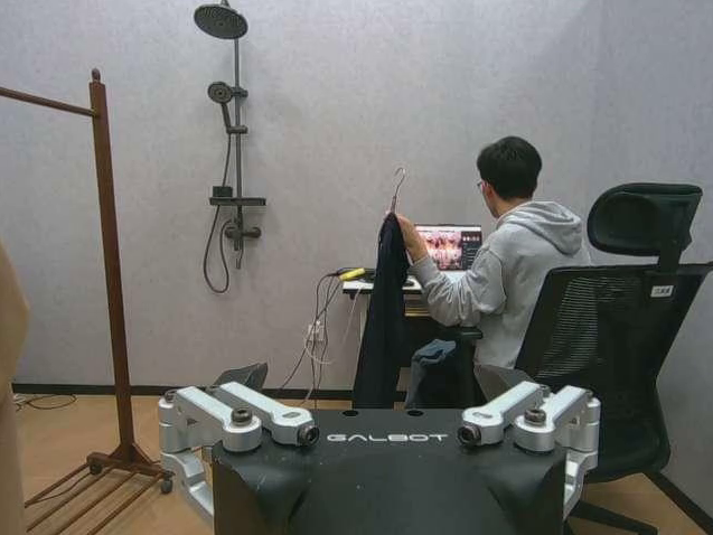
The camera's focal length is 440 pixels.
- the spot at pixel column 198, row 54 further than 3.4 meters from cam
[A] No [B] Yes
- A
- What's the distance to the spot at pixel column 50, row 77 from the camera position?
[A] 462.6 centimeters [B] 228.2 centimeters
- B
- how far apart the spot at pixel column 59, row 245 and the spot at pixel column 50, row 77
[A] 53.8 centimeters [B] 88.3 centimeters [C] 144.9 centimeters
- B
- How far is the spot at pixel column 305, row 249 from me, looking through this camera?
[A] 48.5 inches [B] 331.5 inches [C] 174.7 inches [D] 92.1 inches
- D
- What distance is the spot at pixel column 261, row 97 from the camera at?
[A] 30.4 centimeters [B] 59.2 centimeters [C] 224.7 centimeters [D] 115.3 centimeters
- C
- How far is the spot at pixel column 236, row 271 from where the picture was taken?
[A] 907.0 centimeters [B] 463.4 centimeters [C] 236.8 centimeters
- C
